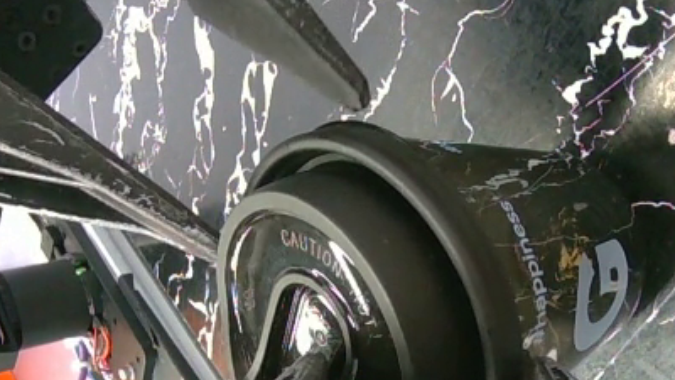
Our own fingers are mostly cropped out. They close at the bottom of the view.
Would you need to slide right to line up with the white logo?
[A] No
[B] Yes
Answer: B
What's the remaining forward stroke to the white logo?
[A] 51 millimeters
[B] 20 millimeters
[C] 32 millimeters
Answer: B
